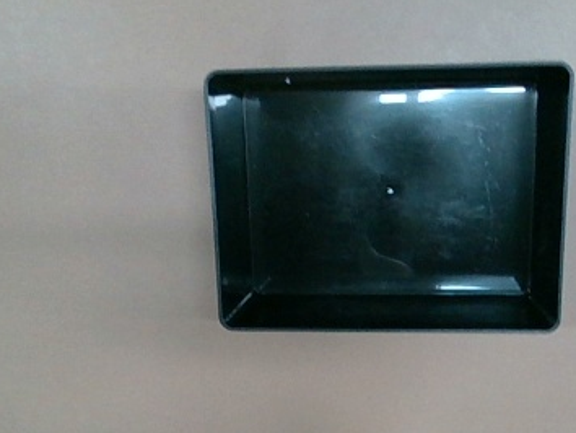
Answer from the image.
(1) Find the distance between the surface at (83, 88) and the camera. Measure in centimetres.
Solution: Roughly 71.5 cm
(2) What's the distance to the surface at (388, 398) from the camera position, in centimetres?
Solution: Roughly 70.0 cm
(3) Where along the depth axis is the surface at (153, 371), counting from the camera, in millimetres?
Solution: Roughly 752 mm
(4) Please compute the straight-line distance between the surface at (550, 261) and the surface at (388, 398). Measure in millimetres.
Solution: Roughly 244 mm
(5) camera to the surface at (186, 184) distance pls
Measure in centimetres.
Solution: Roughly 71.1 cm
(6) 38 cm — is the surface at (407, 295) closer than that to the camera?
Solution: No
